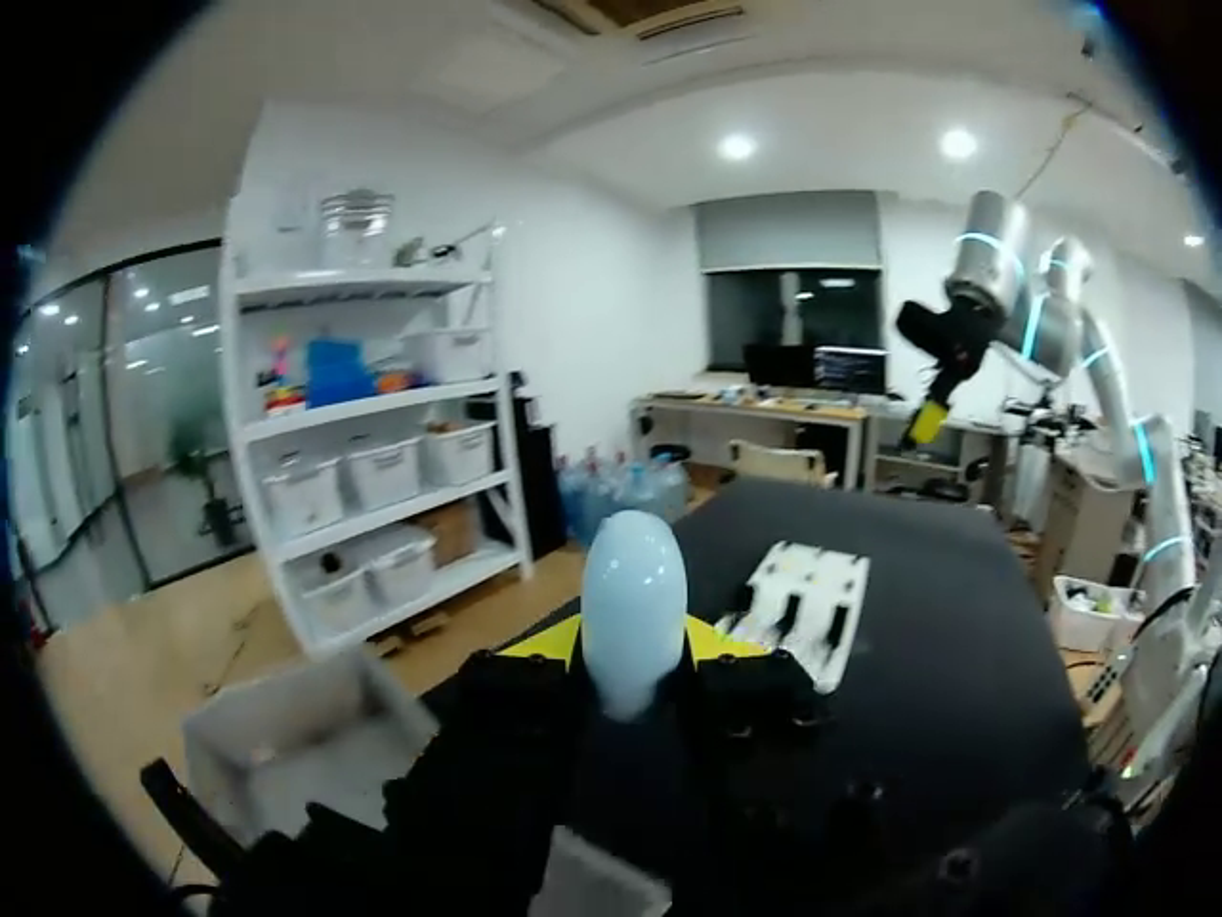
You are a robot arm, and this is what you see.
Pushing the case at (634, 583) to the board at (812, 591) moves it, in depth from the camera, farther
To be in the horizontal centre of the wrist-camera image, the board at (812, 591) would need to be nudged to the left.
